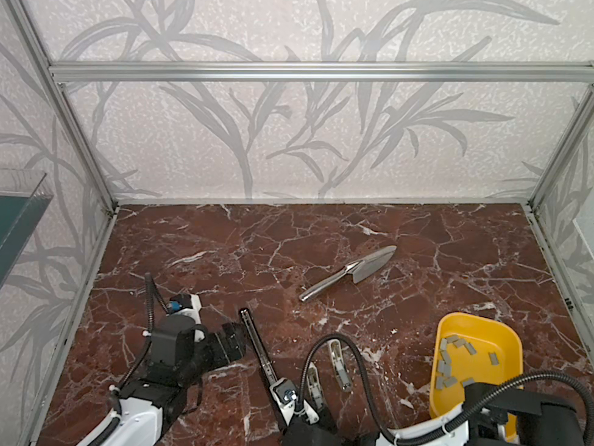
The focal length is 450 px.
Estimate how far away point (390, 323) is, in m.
1.005
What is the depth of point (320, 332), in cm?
98.9
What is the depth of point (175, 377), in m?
0.672
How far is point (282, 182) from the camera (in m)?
1.233
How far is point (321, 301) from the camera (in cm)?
104.1
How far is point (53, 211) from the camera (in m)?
1.026
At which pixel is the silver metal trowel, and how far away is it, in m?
(360, 268), 1.081 m
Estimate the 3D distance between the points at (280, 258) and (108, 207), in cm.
52.1
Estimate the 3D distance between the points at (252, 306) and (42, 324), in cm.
45.6
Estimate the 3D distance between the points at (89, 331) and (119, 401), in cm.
45.6
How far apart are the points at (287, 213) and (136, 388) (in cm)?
67.2
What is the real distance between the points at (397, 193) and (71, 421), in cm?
95.2
